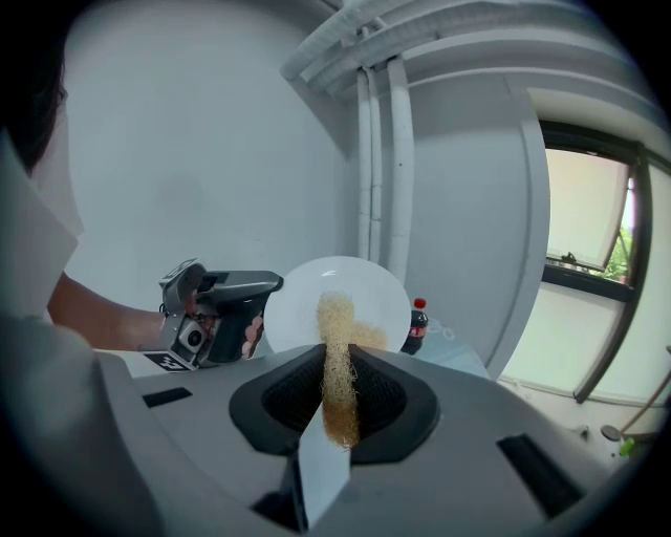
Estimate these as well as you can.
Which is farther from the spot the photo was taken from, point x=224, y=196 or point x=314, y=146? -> Point x=314, y=146
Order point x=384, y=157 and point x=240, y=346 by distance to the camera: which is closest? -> Point x=240, y=346
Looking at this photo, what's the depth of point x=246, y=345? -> Approximately 15.2 centimetres
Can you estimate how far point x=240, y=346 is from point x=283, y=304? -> Approximately 6.9 centimetres
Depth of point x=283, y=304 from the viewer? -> Approximately 16.6 centimetres
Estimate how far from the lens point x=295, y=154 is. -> Approximately 72.8 centimetres
